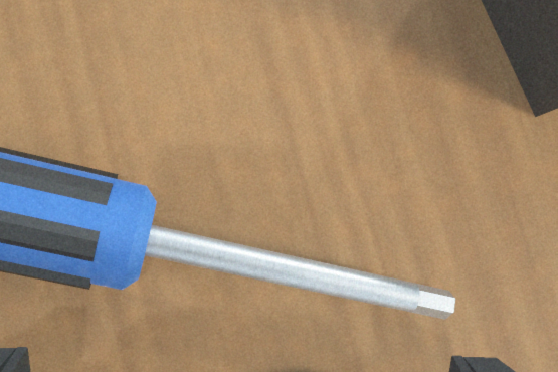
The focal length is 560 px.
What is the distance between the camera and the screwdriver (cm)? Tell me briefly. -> About 11.5cm.
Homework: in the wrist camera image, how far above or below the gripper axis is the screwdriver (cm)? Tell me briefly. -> Around 1.4cm up, I think.
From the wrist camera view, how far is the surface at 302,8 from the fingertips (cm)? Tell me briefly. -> The surface at 302,8 is 10.6cm away.
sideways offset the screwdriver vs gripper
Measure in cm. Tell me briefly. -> About 3.0cm to the left.
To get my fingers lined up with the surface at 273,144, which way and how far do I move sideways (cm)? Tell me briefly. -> From here, 0.9cm to the right.
